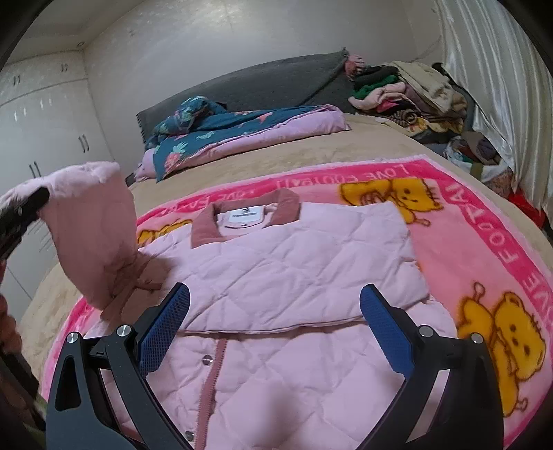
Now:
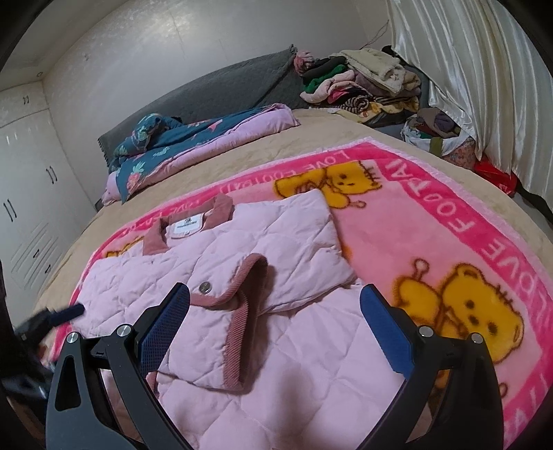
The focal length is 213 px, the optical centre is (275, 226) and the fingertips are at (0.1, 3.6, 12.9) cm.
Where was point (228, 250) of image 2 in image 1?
[311, 251]
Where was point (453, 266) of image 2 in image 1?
[502, 293]
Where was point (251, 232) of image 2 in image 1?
[333, 236]
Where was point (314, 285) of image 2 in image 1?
[404, 298]
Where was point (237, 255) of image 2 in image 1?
[321, 258]
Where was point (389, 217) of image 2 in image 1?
[451, 239]
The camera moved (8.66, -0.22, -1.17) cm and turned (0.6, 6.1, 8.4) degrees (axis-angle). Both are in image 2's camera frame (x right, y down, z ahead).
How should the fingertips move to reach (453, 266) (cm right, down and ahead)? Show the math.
Same point in image 1: (502, 293)
Lens distortion: too large to triangulate
Estimated depth ≈ 19.8 cm
Right of the camera ≈ 22.8 cm
Down from the camera ≈ 5.1 cm
Offset = (right, down, depth) - fingertips = (22.8, 5.1, 19.8) - (0.1, 3.6, 12.9) = (22.7, 1.5, 6.9) cm
Would the fingertips close on that exact spot? no
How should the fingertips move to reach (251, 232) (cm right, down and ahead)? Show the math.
Same point in image 1: (333, 236)
Lens distortion: small
With the camera's turn undone = (333, 236) rotated by (-0.6, -6.1, -8.4) degrees = (310, 231)
Shift in x = 310 - 251 = 59 px
Pixels from centre = 310 - 275 = 35 px
Depth = (focal length * move right - pixels from centre * move ahead) / shift = (213 * 8.66 - 35 * (-1.17)) / 59 = (1844.58 - (-40.95)) / 59 = 1885.53 / 59 = 32.0 cm
Right of the camera = (x - centre x) * depth / focal length = (251 - 275) * 32.0 / 213 = -3.6 cm
Down from the camera = (y - centre y) * depth / focal length = (232 - 226) * 32.0 / 213 = 0.9 cm
Offset = (right, down, depth) - fingertips = (-3.6, 0.9, 32.0) - (0.1, 3.6, 12.9) = (-3.7, -2.7, 19.1) cm
Would the fingertips close on that exact spot? no
